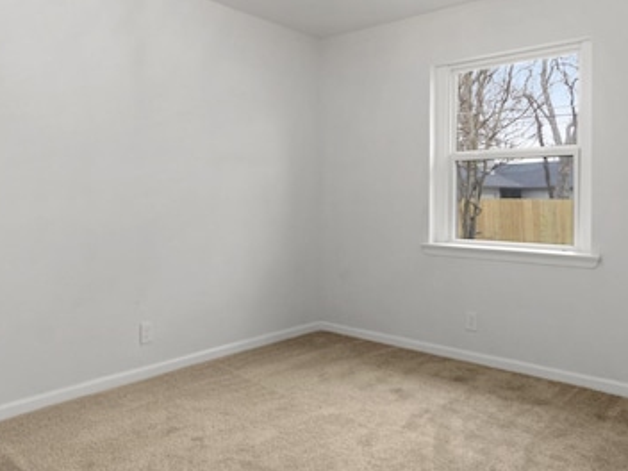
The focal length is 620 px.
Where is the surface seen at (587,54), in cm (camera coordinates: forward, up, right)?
(355, 103, 155)

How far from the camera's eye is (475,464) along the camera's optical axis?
2.66 meters

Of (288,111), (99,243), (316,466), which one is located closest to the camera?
(316,466)

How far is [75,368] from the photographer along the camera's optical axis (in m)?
3.33

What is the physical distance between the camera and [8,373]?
3045 millimetres

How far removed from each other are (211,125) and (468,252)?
1.84 metres

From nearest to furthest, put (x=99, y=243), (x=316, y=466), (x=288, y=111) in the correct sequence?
(x=316, y=466) < (x=99, y=243) < (x=288, y=111)

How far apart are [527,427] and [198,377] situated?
1800 millimetres

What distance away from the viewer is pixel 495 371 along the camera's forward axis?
3.86 m

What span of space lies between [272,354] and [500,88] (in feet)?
7.52

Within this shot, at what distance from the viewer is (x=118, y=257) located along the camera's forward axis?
349 cm

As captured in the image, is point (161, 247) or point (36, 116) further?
point (161, 247)

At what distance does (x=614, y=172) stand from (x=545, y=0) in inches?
42.5

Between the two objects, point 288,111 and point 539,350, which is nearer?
point 539,350

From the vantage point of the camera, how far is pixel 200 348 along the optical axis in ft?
13.1

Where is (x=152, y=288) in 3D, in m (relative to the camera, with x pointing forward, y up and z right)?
(3.68, -0.31, -0.96)

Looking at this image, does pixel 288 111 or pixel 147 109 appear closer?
pixel 147 109

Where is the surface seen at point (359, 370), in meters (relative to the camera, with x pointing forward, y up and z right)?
(3.88, -0.81, 0.27)

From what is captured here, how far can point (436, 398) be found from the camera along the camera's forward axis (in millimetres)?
3391

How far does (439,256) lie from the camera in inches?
165

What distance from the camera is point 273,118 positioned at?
14.5ft

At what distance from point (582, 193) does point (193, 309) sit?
2424mm

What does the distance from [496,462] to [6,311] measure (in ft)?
7.71
